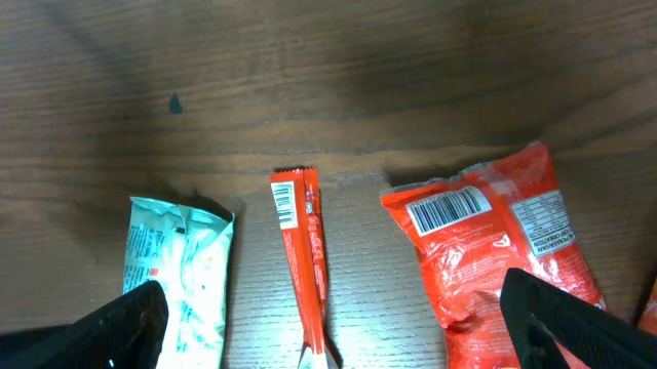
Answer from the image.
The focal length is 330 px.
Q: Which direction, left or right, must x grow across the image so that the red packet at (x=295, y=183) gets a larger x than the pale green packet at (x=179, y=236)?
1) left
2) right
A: 2
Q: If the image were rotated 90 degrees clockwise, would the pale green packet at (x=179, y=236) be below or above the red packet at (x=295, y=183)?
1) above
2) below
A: 1
